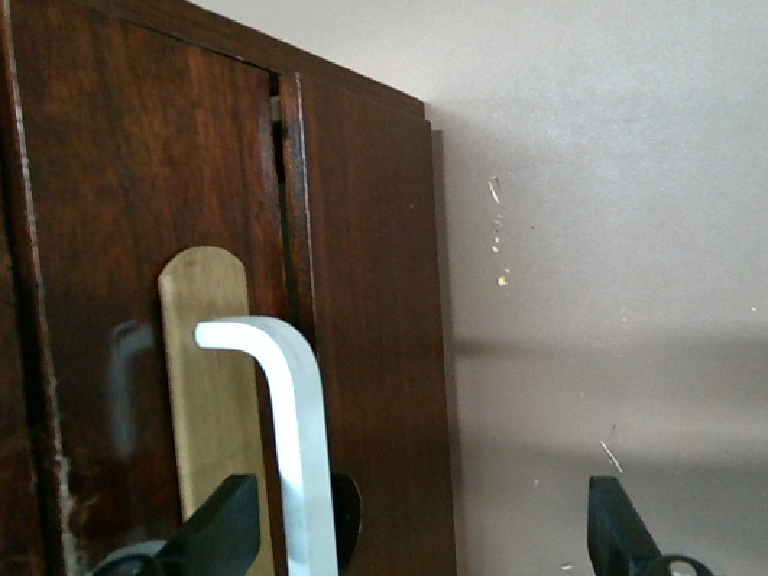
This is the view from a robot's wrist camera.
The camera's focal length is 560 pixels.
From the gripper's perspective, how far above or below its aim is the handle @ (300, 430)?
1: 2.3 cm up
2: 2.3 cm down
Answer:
1: 2.3 cm up
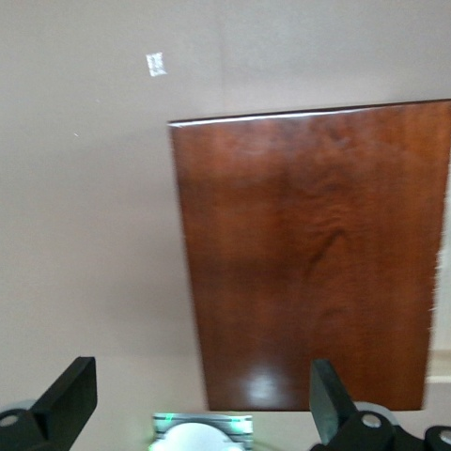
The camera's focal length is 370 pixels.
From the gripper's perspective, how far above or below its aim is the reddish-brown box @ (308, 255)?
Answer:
1.9 cm up.
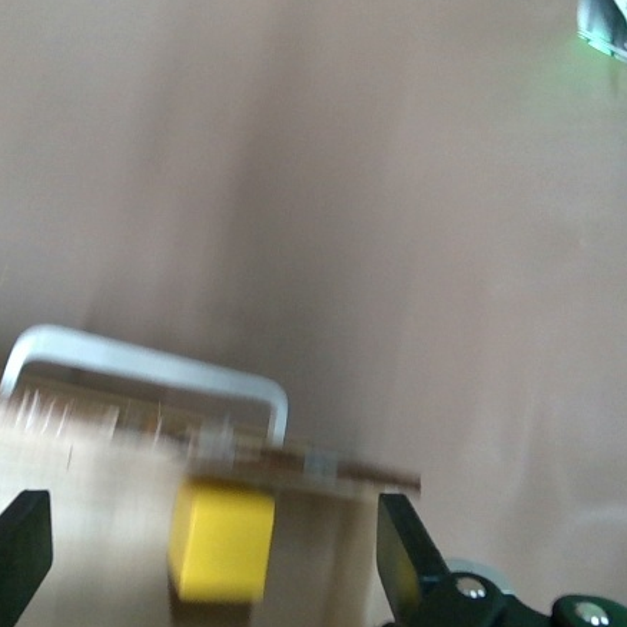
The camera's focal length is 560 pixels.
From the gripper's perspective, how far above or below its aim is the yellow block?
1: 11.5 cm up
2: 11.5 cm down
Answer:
2: 11.5 cm down
